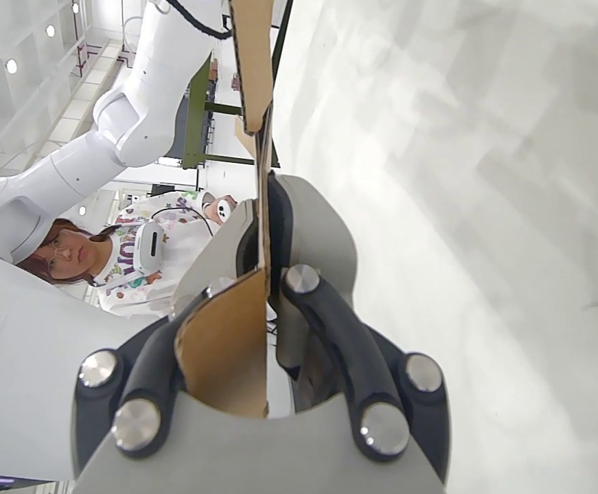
Q: Roughly how far is the spot at pixel (535, 317) from the spot at pixel (15, 187) in the actual scene?
A: 0.649 m
Q: Does the spot at pixel (81, 23) fall at a range of less than 2 m from the camera? Yes or no?
A: No
Q: From this vantage point, how far off is the spot at pixel (327, 196)?
A: 0.437 m
Q: Give me the range from the camera to the spot at pixel (518, 183).
A: 0.183 m
Q: Identify whichever of the spot at pixel (174, 477) and the spot at pixel (285, 138) lies farther from the camera.
A: The spot at pixel (285, 138)
Q: i need the depth for the spot at pixel (535, 317)
A: 0.180 m
Q: Where along the depth axis is the spot at pixel (15, 187), counting from the camera?
A: 0.464 m
